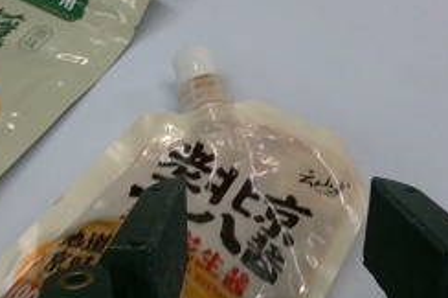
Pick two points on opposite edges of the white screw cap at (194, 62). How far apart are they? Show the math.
Real size ≈ 1.8 cm
Edge pixels: (175, 69), (211, 57)
Apparent size = √((211 - 175)² + (69 - 57)²) = 38 px
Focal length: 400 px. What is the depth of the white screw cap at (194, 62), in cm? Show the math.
Distance = focal length · real size / apparent size = 400 · 1.8 / 38 = 18.9 cm
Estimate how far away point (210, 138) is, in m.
0.152
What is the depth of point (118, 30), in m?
0.186
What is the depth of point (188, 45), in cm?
19.2
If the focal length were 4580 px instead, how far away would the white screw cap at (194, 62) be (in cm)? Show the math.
Distance = focal length · real size / apparent size = 4580 · 1.8 / 38 = 216.9 cm
